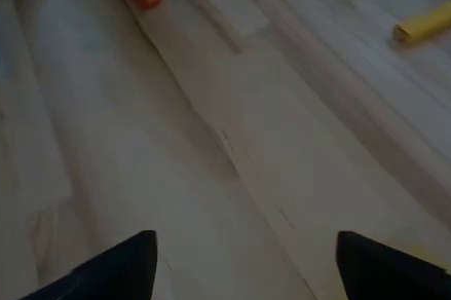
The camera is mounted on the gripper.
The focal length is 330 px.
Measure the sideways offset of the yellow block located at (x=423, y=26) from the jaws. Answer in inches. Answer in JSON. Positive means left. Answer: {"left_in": -8.1}
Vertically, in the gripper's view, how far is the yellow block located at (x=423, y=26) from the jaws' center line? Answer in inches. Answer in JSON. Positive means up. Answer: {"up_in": 3.6}
